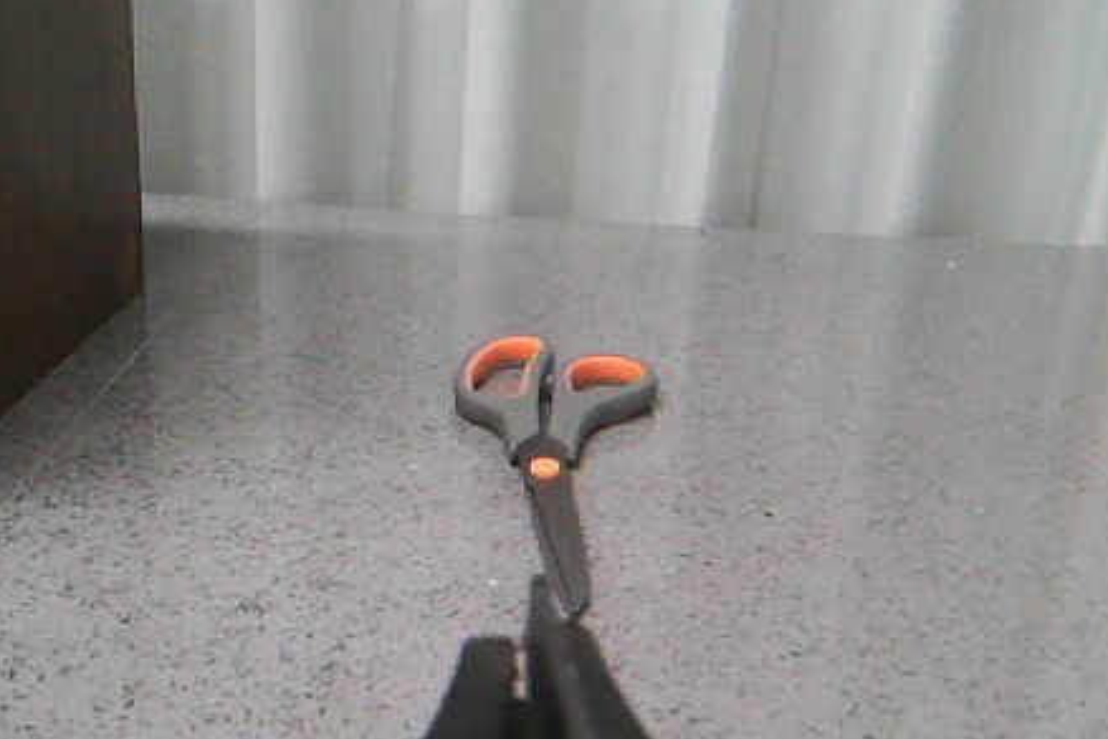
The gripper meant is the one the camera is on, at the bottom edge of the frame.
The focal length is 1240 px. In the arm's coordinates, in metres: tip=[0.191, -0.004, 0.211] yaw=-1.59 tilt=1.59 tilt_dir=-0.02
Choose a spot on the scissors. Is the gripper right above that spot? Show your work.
Scissors: at (550, 413)
Spot straight below the gripper: below the picture
Error right in the picture ≈ 0.010 m
Error up in the picture ≈ 0.329 m
Picture right, in the arm's axes = (cos(yaw), sin(yaw)) = (cos(-1.59), sin(-1.59)) = (-0.019, -1.000)
Picture up, in the arm's axes = (-sin(yaw), cos(yaw)) = (1.000, -0.019)
Move = error right * picture right + error up * picture up = 0.010 * (-0.019, -1.000) + 0.329 * (1.000, -0.019) = (0.329, -0.016) m
Goal = tip + move = (0.191, -0.004) + (0.329, -0.016) = (0.520, -0.020) m
Length of the move = sqrt(0.329^2 + (-0.016)^2) = 0.329 m
Lined up (within 0.02 m)? 0.329 >= 0.02, so no
